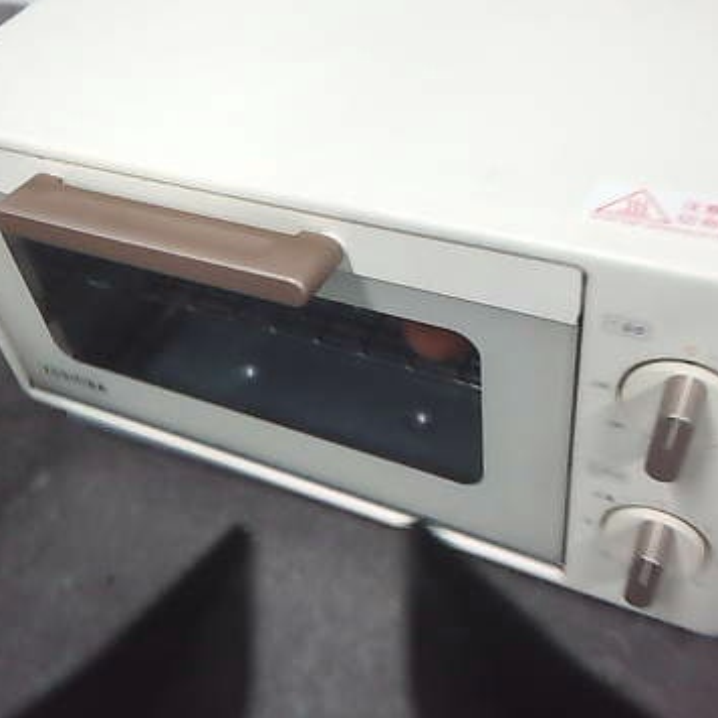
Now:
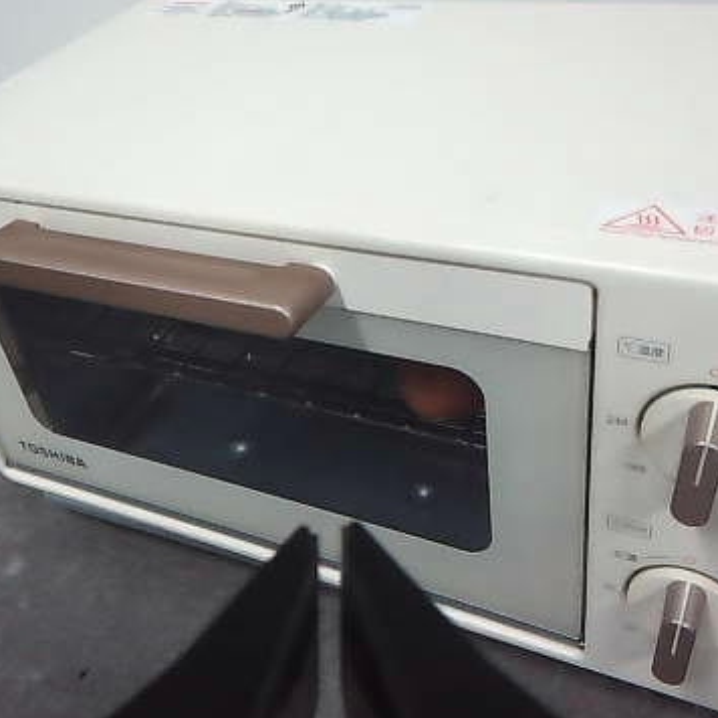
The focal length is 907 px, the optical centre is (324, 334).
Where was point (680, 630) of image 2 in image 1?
[649, 565]
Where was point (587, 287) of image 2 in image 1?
[578, 271]
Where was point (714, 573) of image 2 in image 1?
[683, 515]
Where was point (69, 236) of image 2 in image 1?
[91, 195]
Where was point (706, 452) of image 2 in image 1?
[677, 423]
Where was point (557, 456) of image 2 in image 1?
[545, 410]
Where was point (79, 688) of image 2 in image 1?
[107, 593]
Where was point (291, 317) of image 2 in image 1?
[304, 288]
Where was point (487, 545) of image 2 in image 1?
[478, 479]
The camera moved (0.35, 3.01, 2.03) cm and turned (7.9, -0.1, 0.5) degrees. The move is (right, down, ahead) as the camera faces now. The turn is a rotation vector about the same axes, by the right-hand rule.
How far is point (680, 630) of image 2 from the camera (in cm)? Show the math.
Match in image 1: (649, 565)
Lens distortion: small
With the camera's turn undone = (649, 565) rotated by (-7.9, 0.1, -0.5) degrees = (669, 701)
Shift in y = 701 - 630 = 71 px
Pixels from centre = 701 - 334 = 367 px
Depth = (focal length * move down - pixels from centre * move ahead) / shift = (907 * 3.01 - 367 * 2.03) / 71 = (2730.07 - 745.01) / 71 = 1985.06 / 71 = 28.0 cm
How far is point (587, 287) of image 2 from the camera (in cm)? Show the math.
Match in image 1: (578, 271)
Lens distortion: small
With the camera's turn undone = (578, 271) rotated by (-7.9, 0.1, -0.5) degrees = (580, 394)
Shift in y = 394 - 287 = 107 px
Pixels from centre = 394 - 334 = 60 px
Depth = (focal length * move down - pixels from centre * move ahead) / shift = (907 * 3.01 - 60 * 2.03) / 107 = (2730.07 - 121.8) / 107 = 2608.27 / 107 = 24.4 cm
